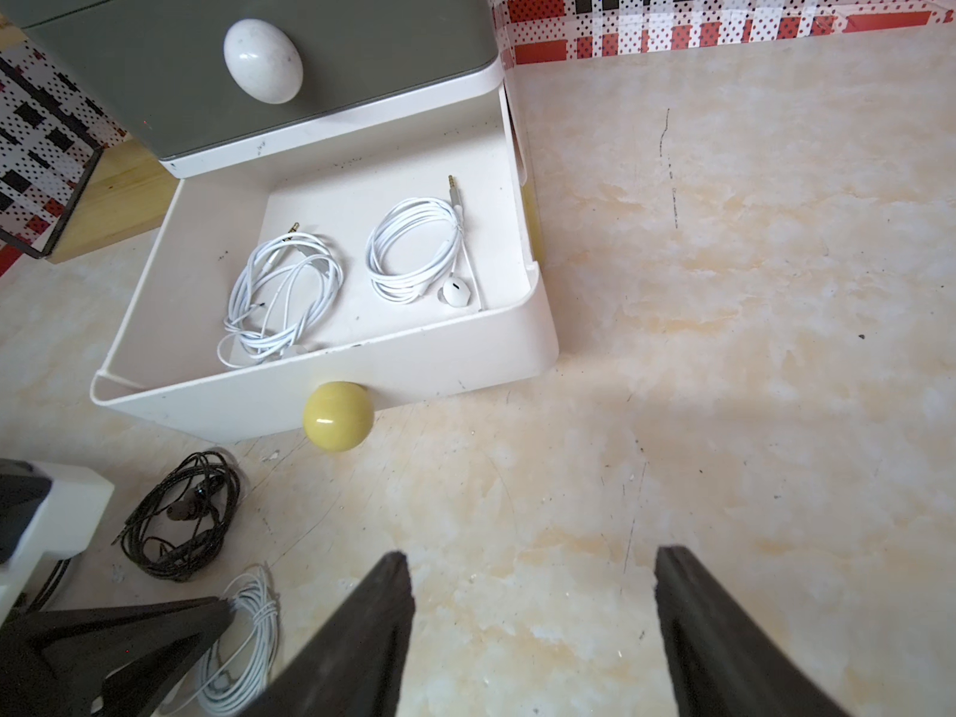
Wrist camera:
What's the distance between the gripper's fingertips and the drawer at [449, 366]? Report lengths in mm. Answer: 101 millimeters.
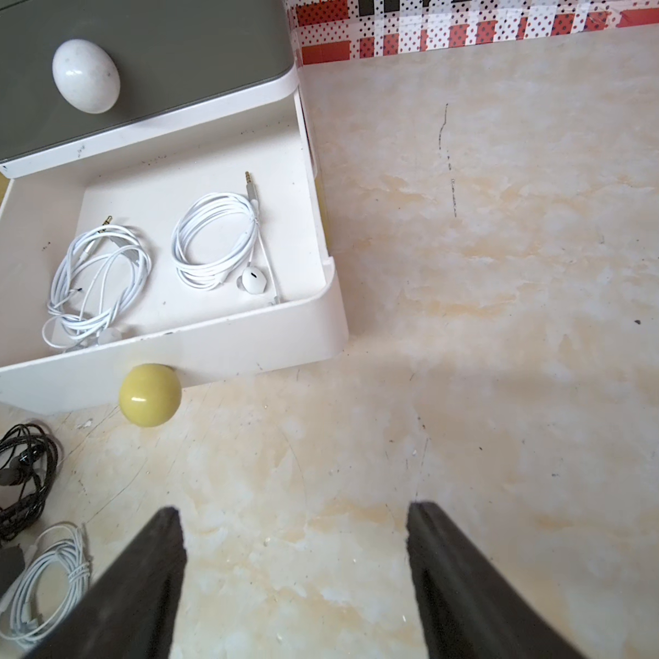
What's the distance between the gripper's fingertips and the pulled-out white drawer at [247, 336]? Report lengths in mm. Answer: 89 millimeters.
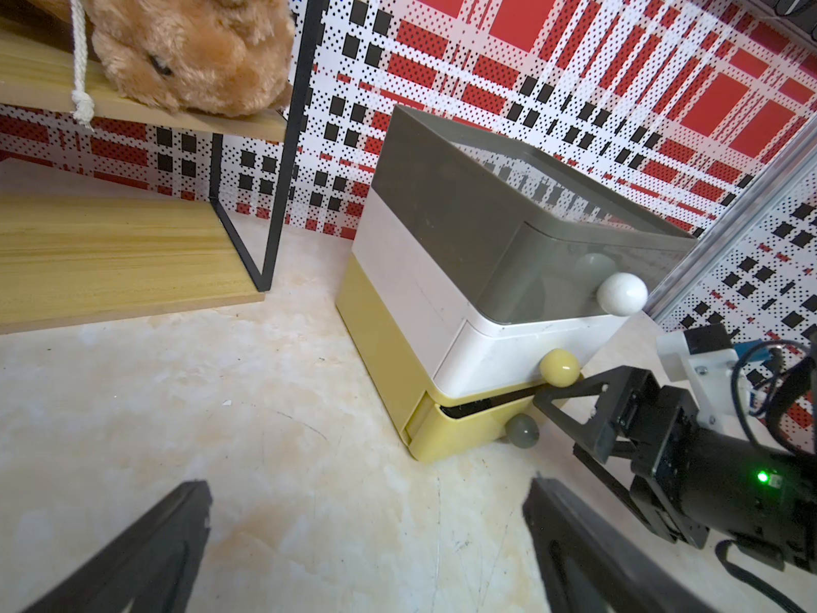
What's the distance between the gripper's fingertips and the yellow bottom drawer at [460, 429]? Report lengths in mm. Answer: 213 millimeters.
